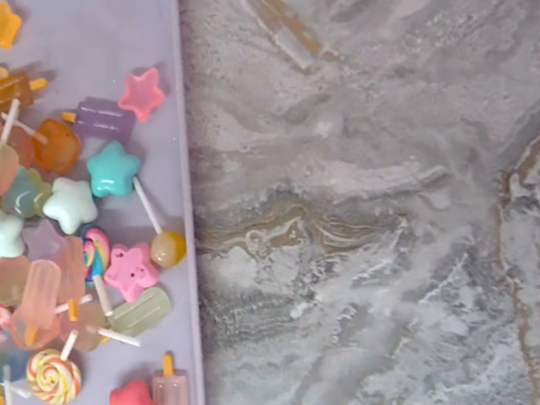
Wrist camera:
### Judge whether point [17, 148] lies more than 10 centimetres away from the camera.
yes

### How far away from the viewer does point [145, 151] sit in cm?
21.9

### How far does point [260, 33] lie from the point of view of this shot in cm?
22.7

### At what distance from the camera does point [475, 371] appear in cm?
21.0

